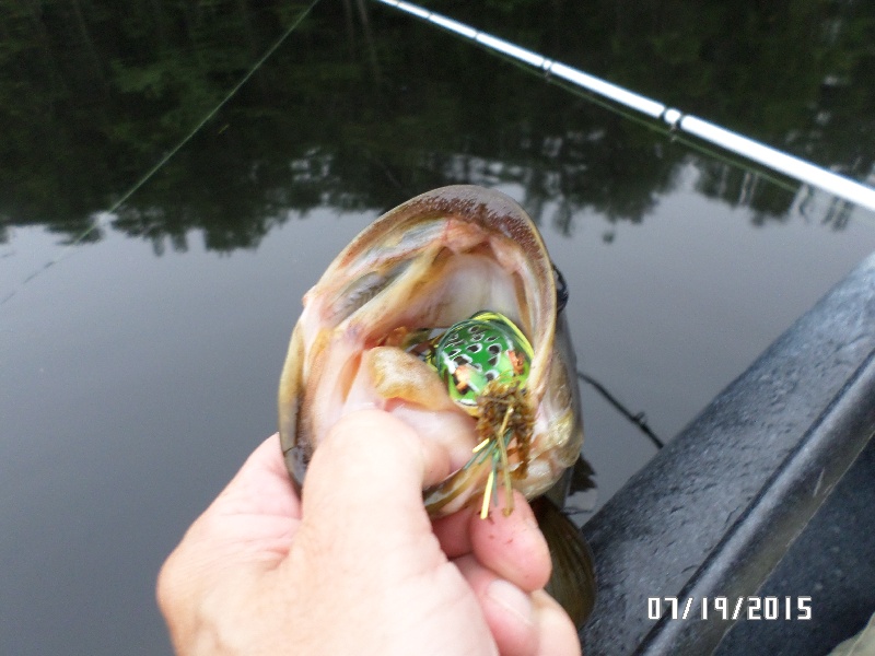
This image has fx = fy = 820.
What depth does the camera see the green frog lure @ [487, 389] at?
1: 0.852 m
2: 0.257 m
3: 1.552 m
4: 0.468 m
2
